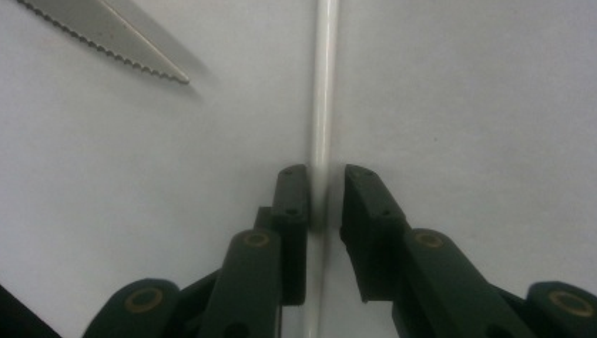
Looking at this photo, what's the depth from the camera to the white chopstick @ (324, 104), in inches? about 4.2 inches
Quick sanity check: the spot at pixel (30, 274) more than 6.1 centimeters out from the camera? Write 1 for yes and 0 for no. 1
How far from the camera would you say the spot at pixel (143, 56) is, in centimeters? about 9.8 centimeters
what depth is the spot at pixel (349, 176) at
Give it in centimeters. about 8.7 centimeters
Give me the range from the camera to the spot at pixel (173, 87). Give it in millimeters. about 107 millimeters
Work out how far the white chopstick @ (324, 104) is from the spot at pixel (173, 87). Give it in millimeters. about 52 millimeters
